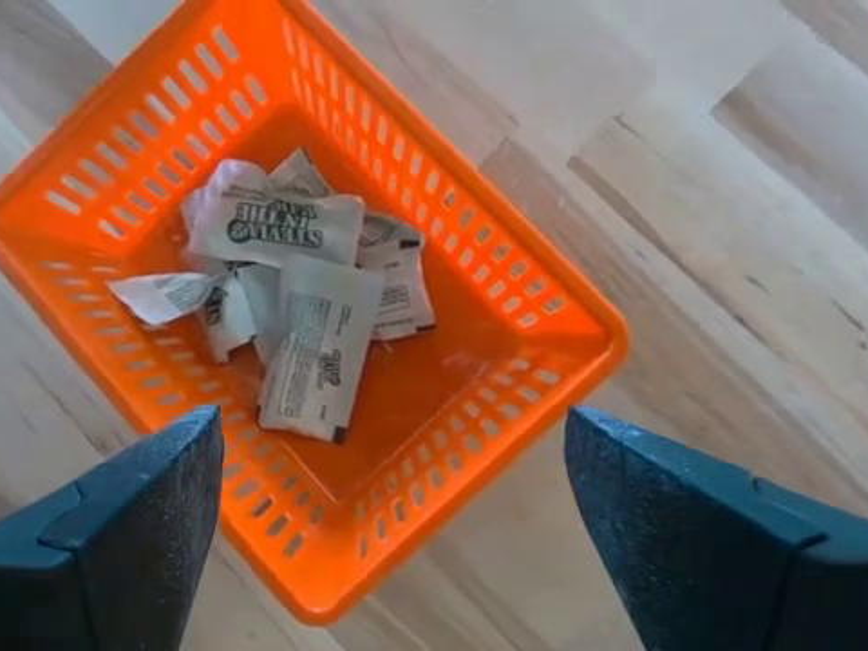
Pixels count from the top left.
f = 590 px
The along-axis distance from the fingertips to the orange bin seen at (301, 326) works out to 3.6in.
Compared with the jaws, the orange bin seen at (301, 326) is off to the left.
